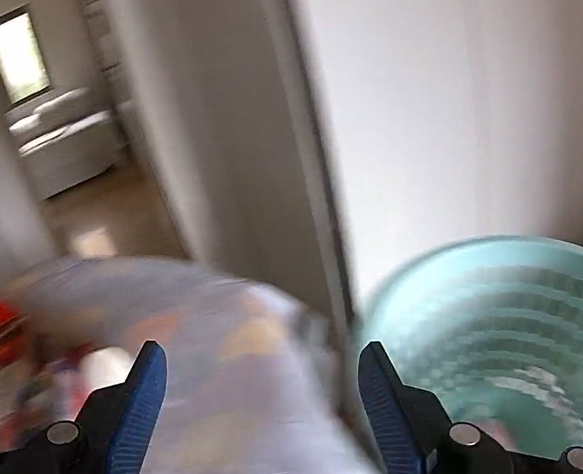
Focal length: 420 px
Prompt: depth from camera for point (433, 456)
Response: It's 0.077 m away.

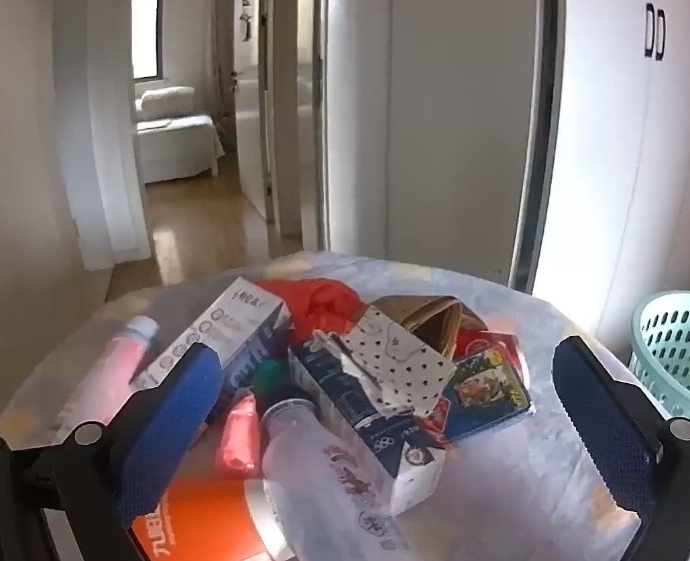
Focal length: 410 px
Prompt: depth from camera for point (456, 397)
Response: It's 0.244 m away.

